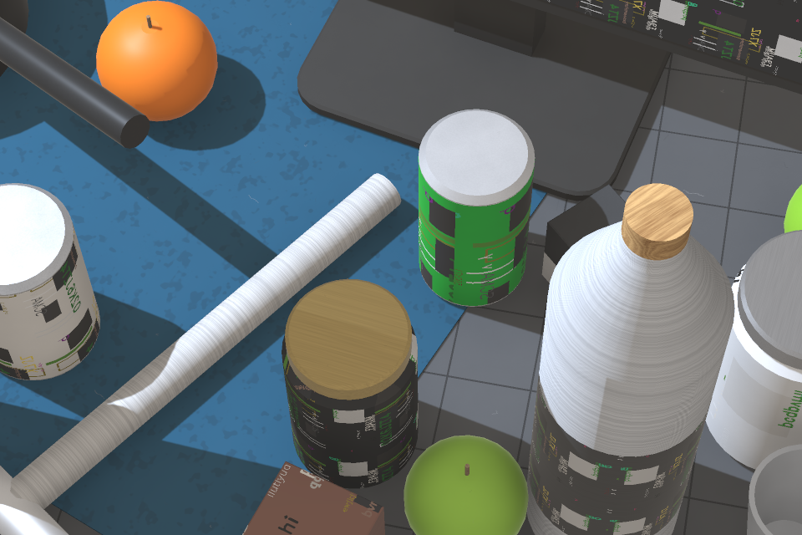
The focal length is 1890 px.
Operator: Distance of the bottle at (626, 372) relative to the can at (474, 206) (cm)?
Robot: Looks like 21.5cm.
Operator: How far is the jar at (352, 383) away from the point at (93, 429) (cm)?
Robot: 18.5cm
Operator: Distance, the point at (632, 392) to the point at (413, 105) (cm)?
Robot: I get 39.5cm.
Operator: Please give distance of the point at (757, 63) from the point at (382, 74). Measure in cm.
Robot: It's about 24.7cm.
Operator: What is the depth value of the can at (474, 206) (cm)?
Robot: The can at (474, 206) sits about 105.3cm away.
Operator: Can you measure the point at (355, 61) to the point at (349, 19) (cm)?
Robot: I'd say 3.5cm.
